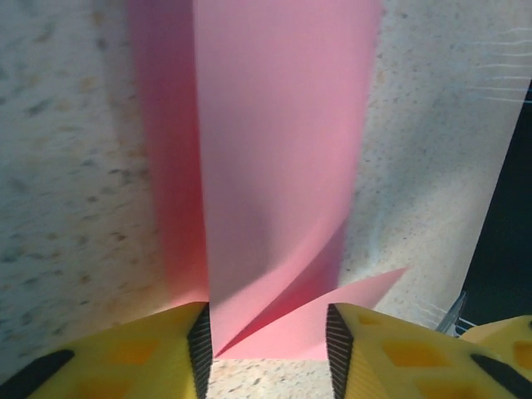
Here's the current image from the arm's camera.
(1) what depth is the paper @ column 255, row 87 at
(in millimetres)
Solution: The camera is 97 mm from the paper @ column 255, row 87.
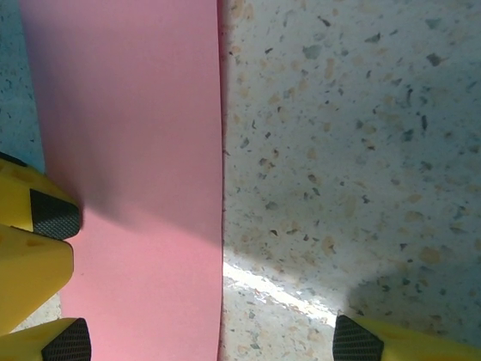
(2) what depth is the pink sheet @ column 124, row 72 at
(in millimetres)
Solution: The camera is 122 mm from the pink sheet.
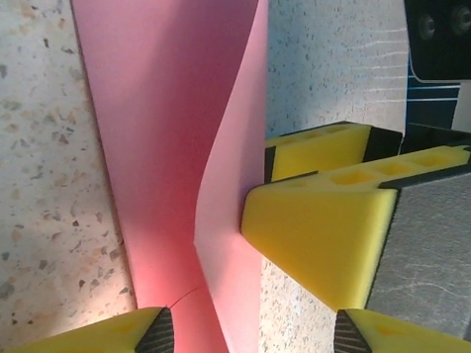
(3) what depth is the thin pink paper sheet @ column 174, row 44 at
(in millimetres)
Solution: The camera is 118 mm from the thin pink paper sheet.
